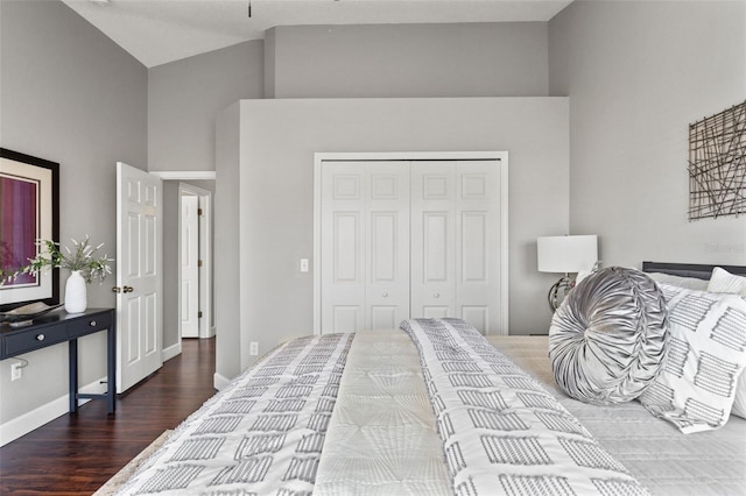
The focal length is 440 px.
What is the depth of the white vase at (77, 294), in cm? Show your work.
Edges: (75, 270), (75, 313)
Actual size ≈ 30.5 cm
Apparent size = 313 - 270 = 43 px
Depth = focal length * actual size / apparent size = 440 * 30.5 / 43 = 312.1 cm
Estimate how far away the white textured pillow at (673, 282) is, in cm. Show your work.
Edges: (646, 274), (708, 283)
Actual size ≈ 25.7 cm
Apparent size = sqrt((708 - 646)^2 + (283 - 274)^2) = 63 px
Depth = focal length * actual size / apparent size = 440 * 25.7 / 63 = 179.5 cm
